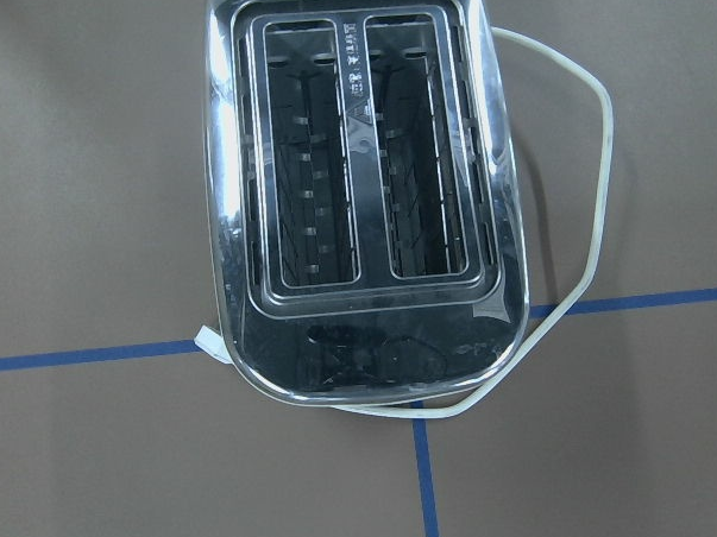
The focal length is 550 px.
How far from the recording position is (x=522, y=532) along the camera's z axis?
420 millimetres

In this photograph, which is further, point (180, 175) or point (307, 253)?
point (180, 175)

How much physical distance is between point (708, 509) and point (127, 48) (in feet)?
2.003

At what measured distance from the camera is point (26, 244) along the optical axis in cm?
44.6

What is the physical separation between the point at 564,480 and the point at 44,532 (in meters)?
0.396

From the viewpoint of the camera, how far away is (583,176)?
477 millimetres

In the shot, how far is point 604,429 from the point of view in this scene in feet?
1.435

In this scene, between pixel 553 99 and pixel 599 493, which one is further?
pixel 553 99

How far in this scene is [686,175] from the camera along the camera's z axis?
1.574 ft

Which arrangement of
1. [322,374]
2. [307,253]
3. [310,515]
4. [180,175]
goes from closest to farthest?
1. [322,374]
2. [307,253]
3. [310,515]
4. [180,175]

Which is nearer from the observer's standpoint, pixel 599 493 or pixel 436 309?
pixel 436 309

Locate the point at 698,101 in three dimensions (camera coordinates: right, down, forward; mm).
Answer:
(302, -149, 493)

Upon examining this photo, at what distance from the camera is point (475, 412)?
43.6cm

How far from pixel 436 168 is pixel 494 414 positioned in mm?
224

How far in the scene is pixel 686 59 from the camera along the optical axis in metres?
0.501

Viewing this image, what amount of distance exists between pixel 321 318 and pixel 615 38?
41.9cm

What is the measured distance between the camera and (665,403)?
0.443 meters

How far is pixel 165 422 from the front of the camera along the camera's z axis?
0.425m

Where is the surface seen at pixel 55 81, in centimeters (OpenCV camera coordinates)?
(-26.2, -16.2, 47.4)

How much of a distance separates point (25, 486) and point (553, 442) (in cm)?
40.7

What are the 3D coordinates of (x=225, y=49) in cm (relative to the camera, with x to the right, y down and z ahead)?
(-6.9, -11.4, 28.5)

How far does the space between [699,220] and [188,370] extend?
1.455 feet

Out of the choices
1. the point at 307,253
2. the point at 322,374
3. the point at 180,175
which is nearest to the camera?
the point at 322,374
